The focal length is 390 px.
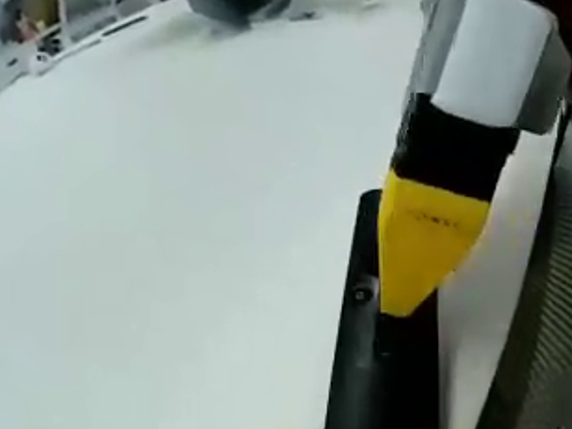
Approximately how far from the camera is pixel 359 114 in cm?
29.1

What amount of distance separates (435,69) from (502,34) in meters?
0.02

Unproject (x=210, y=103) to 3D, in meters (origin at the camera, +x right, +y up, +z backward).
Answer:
(-0.074, 0.103, -0.354)

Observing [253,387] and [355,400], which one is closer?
[355,400]

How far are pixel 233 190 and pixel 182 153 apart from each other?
0.07 meters

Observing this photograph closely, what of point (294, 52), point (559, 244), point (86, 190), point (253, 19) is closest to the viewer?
point (559, 244)

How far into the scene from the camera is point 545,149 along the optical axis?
0.22 meters

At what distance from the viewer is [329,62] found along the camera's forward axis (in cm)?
38.2

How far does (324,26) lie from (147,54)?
0.28m

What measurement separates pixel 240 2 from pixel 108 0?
8.543 feet

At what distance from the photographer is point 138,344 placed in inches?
6.83

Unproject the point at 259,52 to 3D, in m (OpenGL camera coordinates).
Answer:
(-0.040, 0.191, -0.443)

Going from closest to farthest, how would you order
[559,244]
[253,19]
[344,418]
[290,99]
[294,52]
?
[344,418]
[559,244]
[290,99]
[294,52]
[253,19]

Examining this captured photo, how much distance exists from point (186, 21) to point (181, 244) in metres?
0.62

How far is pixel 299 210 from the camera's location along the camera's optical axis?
219 mm

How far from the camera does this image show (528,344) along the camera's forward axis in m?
0.14

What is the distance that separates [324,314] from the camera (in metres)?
0.17

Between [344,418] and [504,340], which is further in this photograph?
[504,340]

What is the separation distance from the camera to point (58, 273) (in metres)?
0.22

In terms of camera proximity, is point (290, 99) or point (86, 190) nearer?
point (86, 190)

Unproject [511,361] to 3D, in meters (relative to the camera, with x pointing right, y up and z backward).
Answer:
(0.091, -0.061, -0.134)

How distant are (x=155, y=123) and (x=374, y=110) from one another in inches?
7.83

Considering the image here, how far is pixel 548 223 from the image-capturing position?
0.598ft
